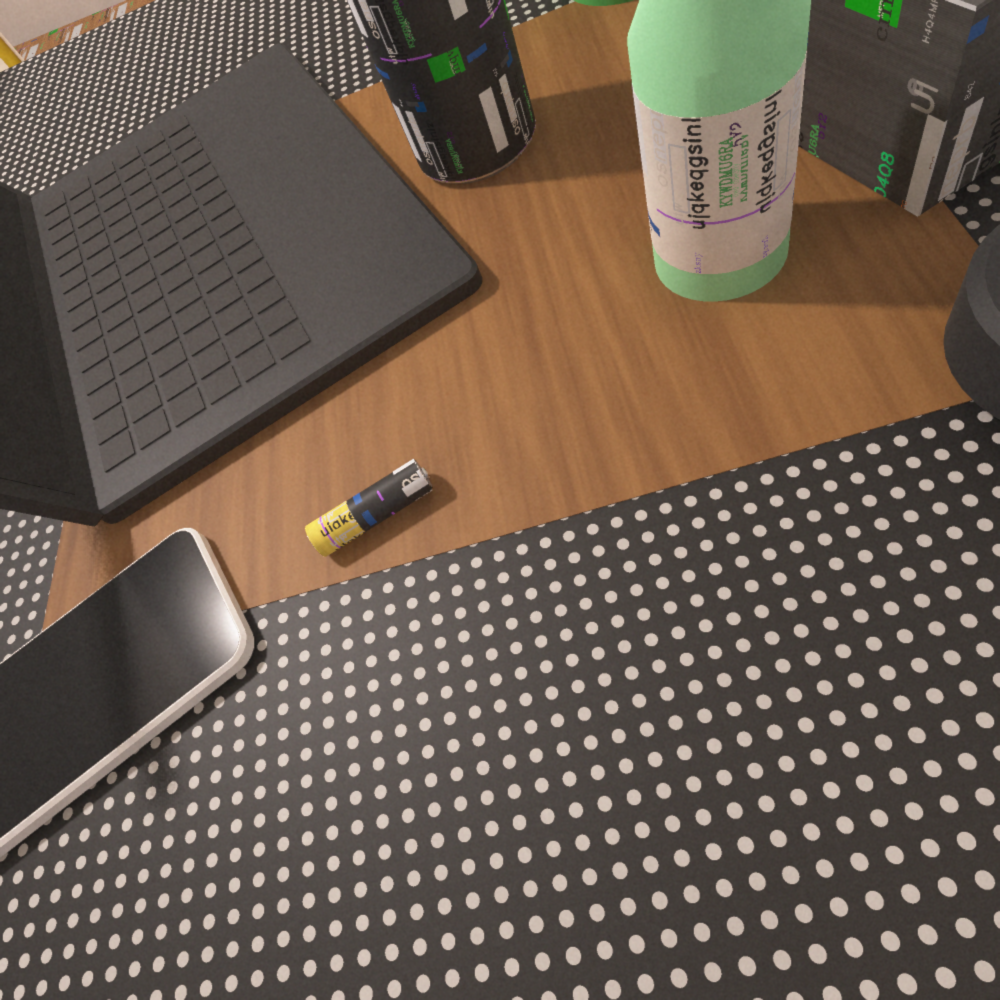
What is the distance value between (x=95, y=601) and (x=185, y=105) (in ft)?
1.19

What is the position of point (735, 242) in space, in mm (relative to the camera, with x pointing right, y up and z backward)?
(86, 94, -251)

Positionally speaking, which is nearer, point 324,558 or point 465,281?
point 324,558

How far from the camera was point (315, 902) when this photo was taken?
0.21 metres

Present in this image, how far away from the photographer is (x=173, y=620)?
10.60 inches

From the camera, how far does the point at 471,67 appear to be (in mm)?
307

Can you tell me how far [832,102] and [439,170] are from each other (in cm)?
18.1

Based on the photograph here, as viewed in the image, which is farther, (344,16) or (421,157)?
(344,16)

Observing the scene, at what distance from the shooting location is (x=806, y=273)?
10.67 inches

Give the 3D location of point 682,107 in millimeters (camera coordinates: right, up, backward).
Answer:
(56, 120, -211)

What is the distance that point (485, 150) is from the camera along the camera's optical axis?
33.9cm

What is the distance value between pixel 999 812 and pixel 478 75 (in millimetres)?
332

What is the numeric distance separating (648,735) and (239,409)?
0.726 ft

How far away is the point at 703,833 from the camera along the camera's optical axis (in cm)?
19.3

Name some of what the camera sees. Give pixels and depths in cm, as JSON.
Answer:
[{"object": "laptop", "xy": [202, 290], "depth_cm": 36.1}]

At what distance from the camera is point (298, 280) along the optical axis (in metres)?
0.34

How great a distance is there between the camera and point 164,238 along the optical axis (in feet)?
1.29

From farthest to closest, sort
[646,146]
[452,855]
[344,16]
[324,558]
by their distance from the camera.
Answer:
1. [344,16]
2. [324,558]
3. [646,146]
4. [452,855]
